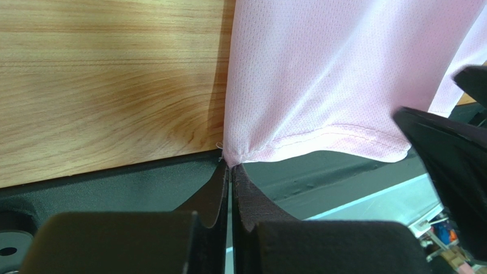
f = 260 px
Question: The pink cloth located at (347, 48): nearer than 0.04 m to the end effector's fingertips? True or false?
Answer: False.

